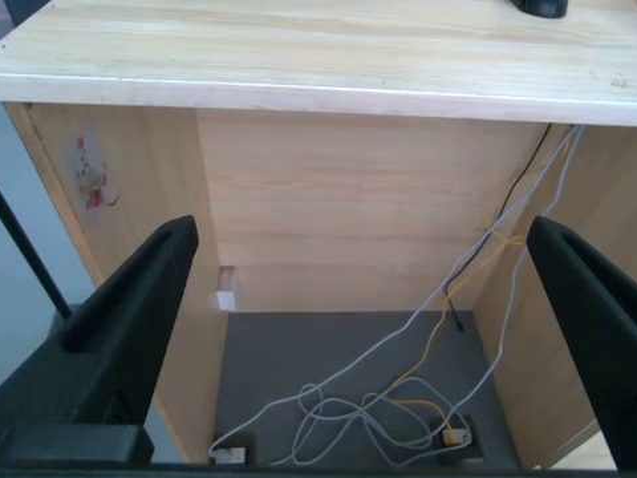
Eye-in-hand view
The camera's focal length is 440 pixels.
Input: I'd like to know which is nearer the camera: the spot at column 370, row 430 or the spot at column 116, row 117.
Output: spot at column 116, row 117
Input: Tell me the distance from the viewpoint to the spot at column 323, row 97. Report lengths in millimeters. Just the number.
Output: 293
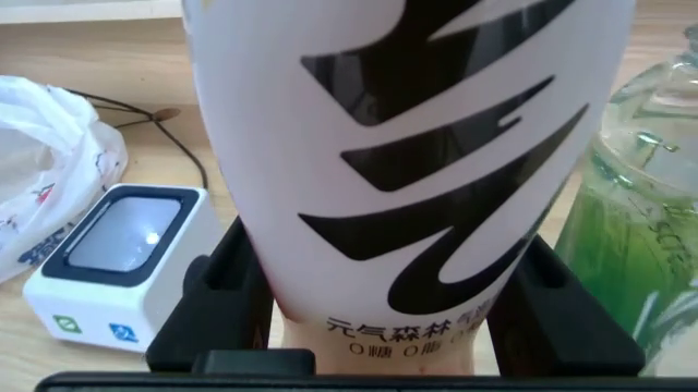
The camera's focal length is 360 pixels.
Input: I'd like to know which is nearer the camera: the spot at column 233, row 182 or the spot at column 692, row 195.
Output: spot at column 233, row 182
Input: Tell me the distance from the viewpoint to the green bottle at column 644, row 207. Report lengths in millimeters. Just the number.
Output: 119
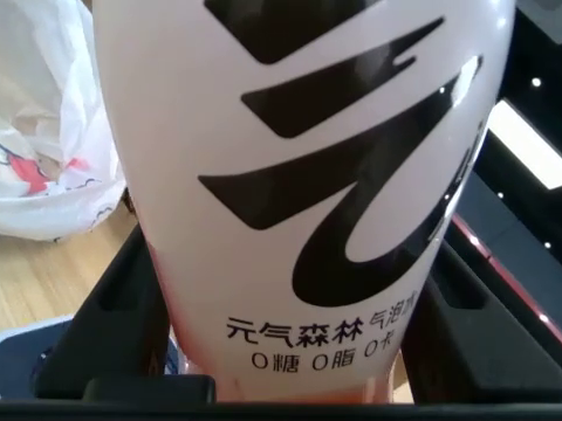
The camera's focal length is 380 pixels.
Input: I'd like to know which is nearer the camera: the spot at column 73, row 116 or the spot at column 452, row 309.
Output: spot at column 452, row 309
Input: Tell me the distance from the viewpoint to the spot at column 14, row 101. Report lengths in millimeters. Just the number.
Output: 353
